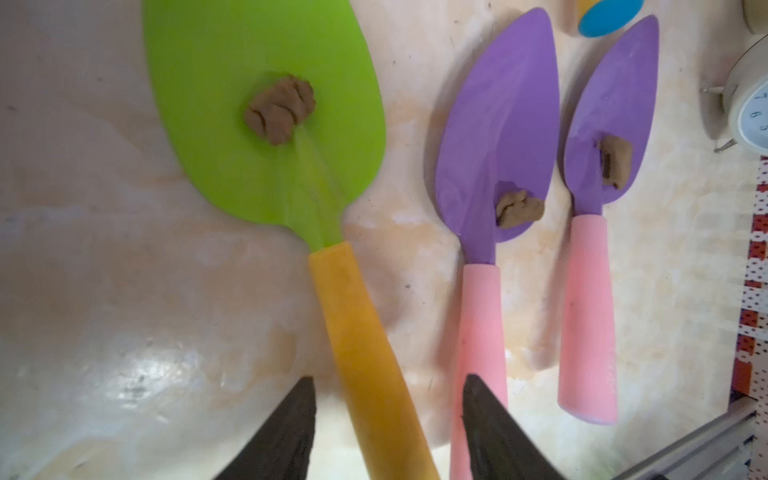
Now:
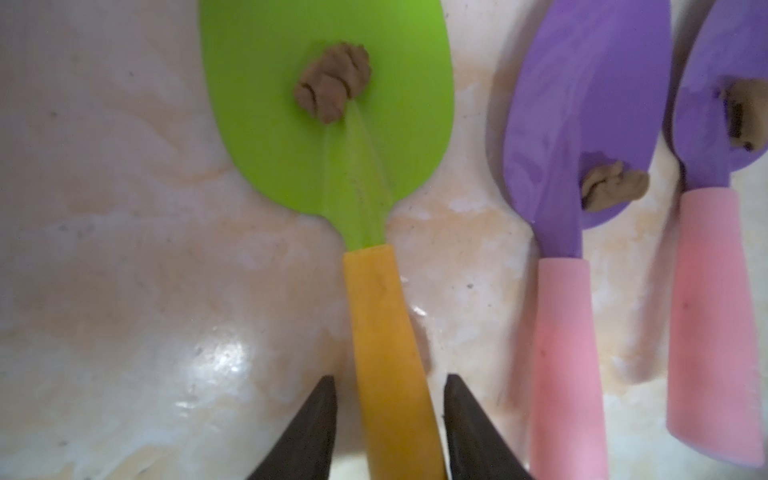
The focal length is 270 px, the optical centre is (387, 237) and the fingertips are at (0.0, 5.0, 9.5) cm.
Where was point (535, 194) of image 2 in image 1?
[461, 212]
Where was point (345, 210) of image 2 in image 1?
[302, 217]
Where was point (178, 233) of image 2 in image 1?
[137, 230]
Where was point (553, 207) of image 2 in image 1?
[474, 223]
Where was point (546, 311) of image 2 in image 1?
[467, 307]
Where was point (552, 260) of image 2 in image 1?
[473, 266]
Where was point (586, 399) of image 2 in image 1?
[495, 380]
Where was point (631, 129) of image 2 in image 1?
[533, 165]
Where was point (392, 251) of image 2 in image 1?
[351, 248]
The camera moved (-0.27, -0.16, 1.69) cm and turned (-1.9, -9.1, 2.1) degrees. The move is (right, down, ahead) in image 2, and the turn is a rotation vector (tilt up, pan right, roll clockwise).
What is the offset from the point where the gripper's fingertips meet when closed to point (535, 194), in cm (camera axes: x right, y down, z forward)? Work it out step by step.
Same point in image 1: (461, 212)
Lens distortion: small
Without the rotation = (461, 212) rotated by (1.9, 9.1, -2.1) degrees = (509, 197)
Disparity in x = 509 - 535 = -26 px
Pixels from centre = 509 - 387 = 122 px
Depth = (focal length * move right - pixels from centre * move ahead) / disparity = (270 * (-0.27) - 122 * 1.69) / (-26) = (-72.9 - 206.18) / (-26) = -279.08 / (-26) = 10.7 cm
Right of the camera = (x - centre x) * depth / focal length = (535 - 387) * 10.7 / 270 = 5.9 cm
Down from the camera = (y - centre y) * depth / focal length = (194 - 237) * 10.7 / 270 = -1.7 cm
Offset = (right, down, depth) - fingertips = (5.9, -1.7, 10.7) - (0.0, 5.0, 9.5) = (5.9, -6.7, 1.2) cm
Between the fingers? no
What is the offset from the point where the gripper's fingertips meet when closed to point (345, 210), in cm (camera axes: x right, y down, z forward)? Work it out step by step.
Same point in image 1: (302, 217)
Lens distortion: small
Without the rotation = (302, 217) rotated by (1.9, 9.1, -2.1) degrees = (346, 211)
Disparity in x = 346 - 345 = 1 px, too small to triangulate
Depth by eye: about 8.7 cm
Right of the camera = (x - centre x) * depth / focal length = (345 - 387) * 8.7 / 270 = -1.4 cm
Down from the camera = (y - centre y) * depth / focal length = (210 - 237) * 8.7 / 270 = -0.9 cm
Offset = (right, down, depth) - fingertips = (-1.4, -0.9, 8.7) - (0.0, 5.0, 9.5) = (-1.4, -5.9, -0.8) cm
Between the fingers? no
